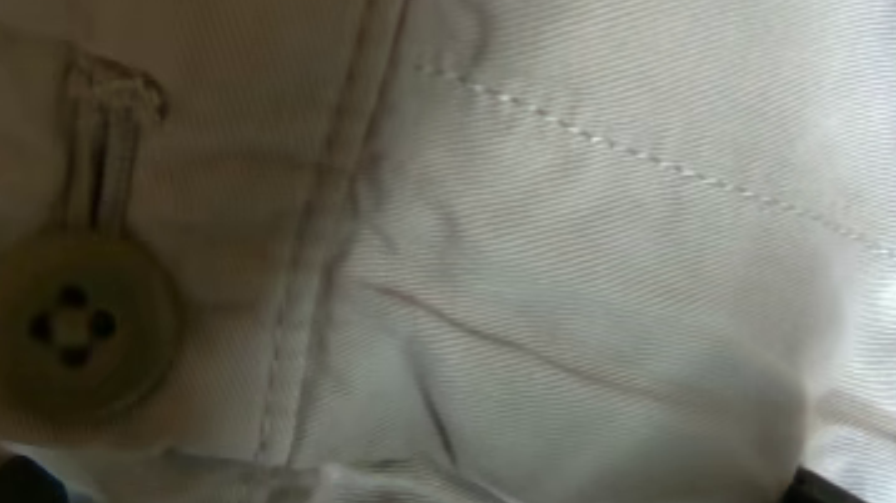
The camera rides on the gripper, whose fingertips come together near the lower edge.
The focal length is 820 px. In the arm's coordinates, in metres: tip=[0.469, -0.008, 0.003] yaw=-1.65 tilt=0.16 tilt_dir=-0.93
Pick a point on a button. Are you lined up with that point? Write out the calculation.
Button: at (71, 299)
Where the gripper would land: (404, 476)
Error right in the image ≈ -0.036 m
Error up in the image ≈ 0.025 m
Image right, in the arm's axes = (cos(yaw), sin(yaw)) = (cos(-1.65), sin(-1.65)) = (-0.079, -0.997)
Image up, in the arm's axes = (-sin(yaw), cos(yaw)) = (0.997, -0.079)
Move = error right × image right + error up × image up = -0.036 × (-0.079, -0.997) + 0.025 × (0.997, -0.079) = (0.028, 0.034) m
Target = tip + move = (0.469, -0.008) + (0.028, 0.034) = (0.497, 0.026) m
Distance to move = √(0.028² + 0.034²) = 0.044 m
Lined up (within 0.02 m)? 0.044 ≥ 0.02, so no
